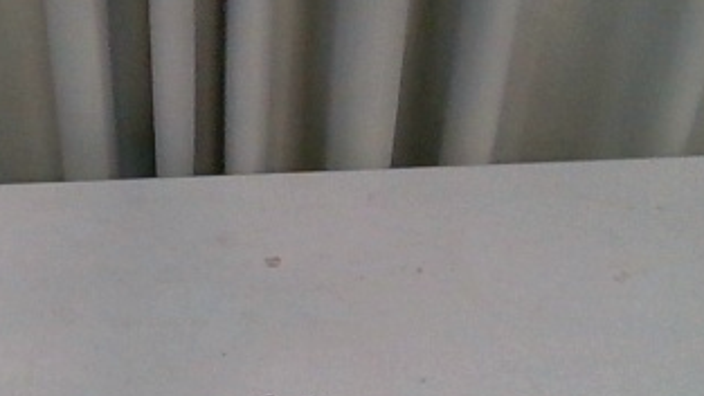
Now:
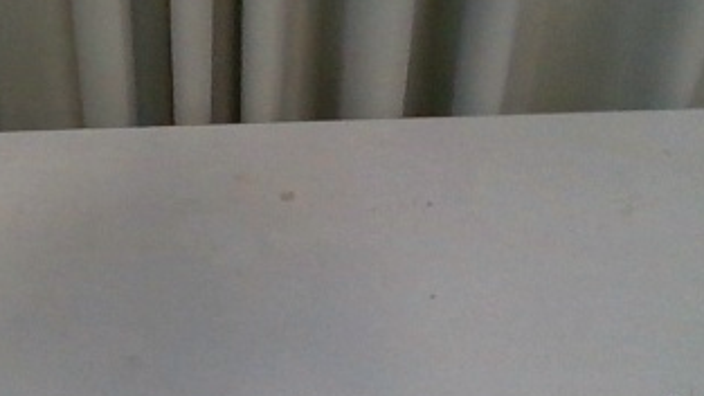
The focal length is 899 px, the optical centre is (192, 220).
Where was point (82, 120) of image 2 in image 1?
[60, 168]
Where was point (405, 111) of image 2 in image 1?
[394, 157]
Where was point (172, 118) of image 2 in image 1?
[153, 166]
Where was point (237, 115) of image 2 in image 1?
[221, 162]
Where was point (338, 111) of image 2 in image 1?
[324, 158]
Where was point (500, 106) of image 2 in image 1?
[490, 155]
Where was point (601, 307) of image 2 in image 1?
[596, 391]
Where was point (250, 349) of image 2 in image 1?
out of view
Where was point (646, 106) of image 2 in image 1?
[638, 151]
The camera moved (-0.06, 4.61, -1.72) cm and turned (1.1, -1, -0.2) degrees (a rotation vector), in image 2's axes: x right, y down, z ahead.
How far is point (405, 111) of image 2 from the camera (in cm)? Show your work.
Match in image 1: (394, 157)
Lens distortion: small
Corrected for the turn = (394, 157) rotated by (-1.1, 1, 0.2) degrees = (410, 175)
Disparity in y = 175 − 111 = 64 px
Pixels from centre = 175 − 220 = -45 px
Depth = (focal length × move down − pixels from centre × move ahead) / disparity = (899 × 4.61 − (-45) × (-1.72)) / 64 = (4144.39 − 77.4) / 64 = 4066.99 / 64 = 63.5 cm
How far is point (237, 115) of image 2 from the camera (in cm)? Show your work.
Match in image 1: (221, 162)
Lens distortion: small
Corrected for the turn = (221, 162) rotated by (-1.1, 1, 0.2) degrees = (237, 179)
Disparity in y = 179 − 115 = 64 px
Pixels from centre = 179 − 220 = -41 px
Depth = (focal length × move down − pixels from centre × move ahead) / disparity = (899 × 4.61 − (-41) × (-1.72)) / 64 = (4144.39 − 70.52) / 64 = 4073.87 / 64 = 63.7 cm
